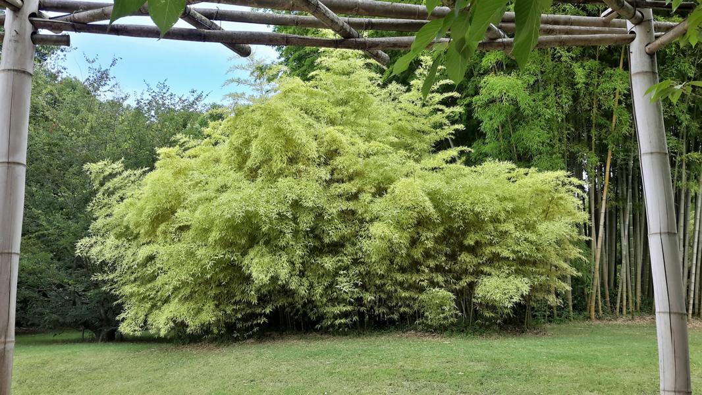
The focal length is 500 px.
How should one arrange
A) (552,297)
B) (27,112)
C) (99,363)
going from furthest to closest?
(552,297) → (99,363) → (27,112)

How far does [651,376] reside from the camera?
375 cm

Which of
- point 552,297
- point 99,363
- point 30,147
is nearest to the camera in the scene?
point 99,363

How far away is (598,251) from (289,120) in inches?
182

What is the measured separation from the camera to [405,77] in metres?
8.52

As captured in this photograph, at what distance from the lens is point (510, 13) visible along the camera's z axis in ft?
5.99

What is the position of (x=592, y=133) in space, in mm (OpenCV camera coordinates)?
(3230, -851, 6668)

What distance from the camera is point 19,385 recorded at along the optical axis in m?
4.34

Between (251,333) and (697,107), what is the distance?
679 cm

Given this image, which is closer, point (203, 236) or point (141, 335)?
point (203, 236)

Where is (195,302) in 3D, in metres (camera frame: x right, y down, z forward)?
(-1.91, 1.29, 6.12)

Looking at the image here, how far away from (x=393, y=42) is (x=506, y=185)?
475 cm

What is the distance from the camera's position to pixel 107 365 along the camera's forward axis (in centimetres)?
521

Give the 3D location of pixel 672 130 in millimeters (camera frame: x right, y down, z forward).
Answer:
(4634, -974, 7191)

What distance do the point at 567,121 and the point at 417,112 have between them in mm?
2139

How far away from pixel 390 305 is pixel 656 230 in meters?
4.65

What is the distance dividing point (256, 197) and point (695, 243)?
19.5 ft

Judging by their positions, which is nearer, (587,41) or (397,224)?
(587,41)

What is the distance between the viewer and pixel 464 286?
6.15 meters

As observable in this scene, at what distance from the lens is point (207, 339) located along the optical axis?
21.1 feet

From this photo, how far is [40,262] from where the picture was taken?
7832 millimetres

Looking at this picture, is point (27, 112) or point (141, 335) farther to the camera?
point (141, 335)

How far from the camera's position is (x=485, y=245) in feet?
20.2
